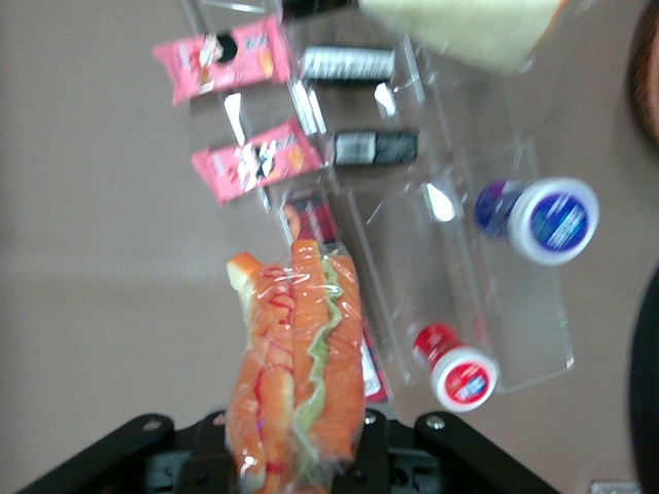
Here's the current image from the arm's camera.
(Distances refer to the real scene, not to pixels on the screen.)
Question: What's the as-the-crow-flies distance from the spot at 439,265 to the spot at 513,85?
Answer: 234 mm

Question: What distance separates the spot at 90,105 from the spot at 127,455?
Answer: 460 mm

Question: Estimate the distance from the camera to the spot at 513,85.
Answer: 472 mm

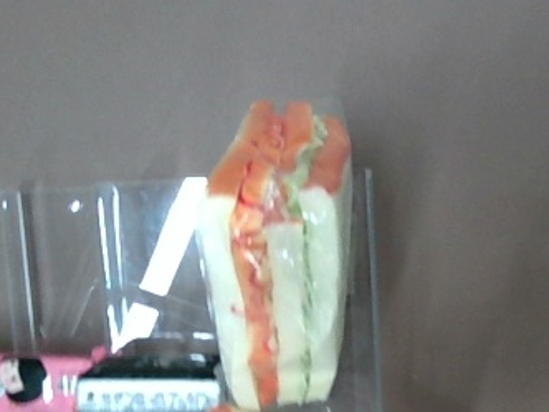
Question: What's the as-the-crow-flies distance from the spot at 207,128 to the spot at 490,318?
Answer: 252 mm

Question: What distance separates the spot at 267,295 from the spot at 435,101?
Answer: 271 mm

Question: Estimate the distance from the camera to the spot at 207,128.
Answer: 479 mm

